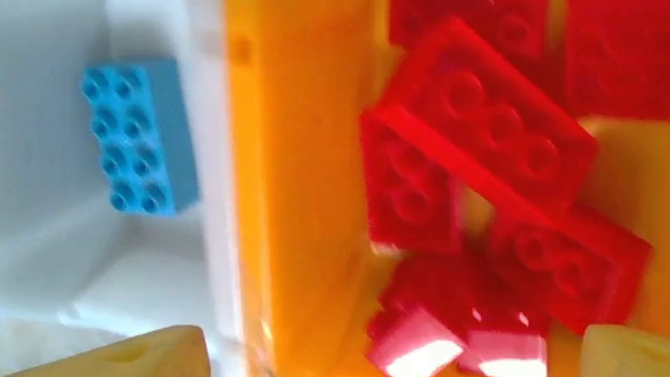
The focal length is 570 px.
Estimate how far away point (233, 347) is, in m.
0.166
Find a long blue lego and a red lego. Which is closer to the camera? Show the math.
Long blue lego: at (135, 97), depth ≈ 22.3 cm
Red lego: at (636, 9), depth ≈ 14.8 cm
Depths: 14.8 < 22.3
Answer: red lego
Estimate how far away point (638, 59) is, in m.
0.155
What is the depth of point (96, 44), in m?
0.235
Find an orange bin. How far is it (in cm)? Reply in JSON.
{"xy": [314, 299], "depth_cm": 18.2}
